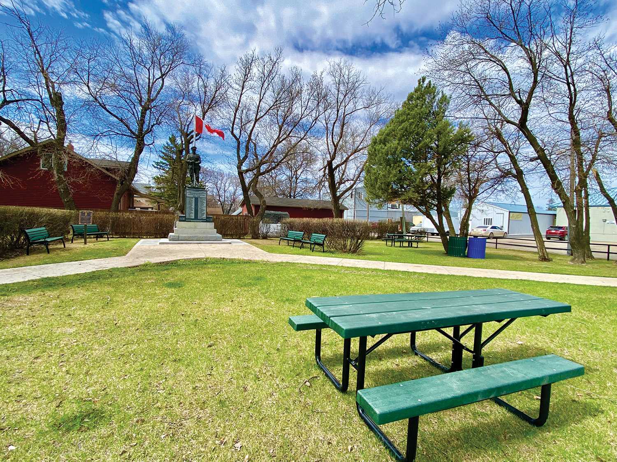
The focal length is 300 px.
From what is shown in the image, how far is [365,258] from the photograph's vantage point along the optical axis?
1161cm

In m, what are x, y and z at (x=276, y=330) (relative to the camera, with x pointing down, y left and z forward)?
(1.28, 0.41, 3.80)

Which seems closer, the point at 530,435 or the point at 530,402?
the point at 530,435

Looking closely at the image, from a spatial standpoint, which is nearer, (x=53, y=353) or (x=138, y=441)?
(x=138, y=441)

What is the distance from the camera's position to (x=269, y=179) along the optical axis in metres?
40.9

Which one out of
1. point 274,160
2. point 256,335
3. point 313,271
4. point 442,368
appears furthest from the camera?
point 274,160

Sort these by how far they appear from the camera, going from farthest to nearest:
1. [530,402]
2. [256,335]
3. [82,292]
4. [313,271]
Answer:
[313,271], [82,292], [256,335], [530,402]

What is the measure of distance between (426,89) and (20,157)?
29.0 m

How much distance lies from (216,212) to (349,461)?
212 ft

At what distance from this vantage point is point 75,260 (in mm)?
8648

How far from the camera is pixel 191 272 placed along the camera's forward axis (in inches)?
282

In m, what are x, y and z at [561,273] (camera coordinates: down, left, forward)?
(1.35, -8.00, 9.38)

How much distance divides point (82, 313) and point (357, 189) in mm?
35630

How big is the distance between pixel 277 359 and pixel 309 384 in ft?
1.78

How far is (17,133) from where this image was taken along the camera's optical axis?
15.9 metres

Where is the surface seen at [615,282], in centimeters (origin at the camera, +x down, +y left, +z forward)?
(140, -837, 807)

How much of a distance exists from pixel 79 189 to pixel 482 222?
52.7 metres

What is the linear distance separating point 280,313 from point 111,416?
8.19 feet

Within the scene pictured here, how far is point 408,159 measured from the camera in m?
15.5

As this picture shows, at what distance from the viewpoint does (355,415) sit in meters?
2.24

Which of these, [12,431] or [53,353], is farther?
[53,353]

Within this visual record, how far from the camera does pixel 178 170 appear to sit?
26828 millimetres

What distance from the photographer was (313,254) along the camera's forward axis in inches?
476
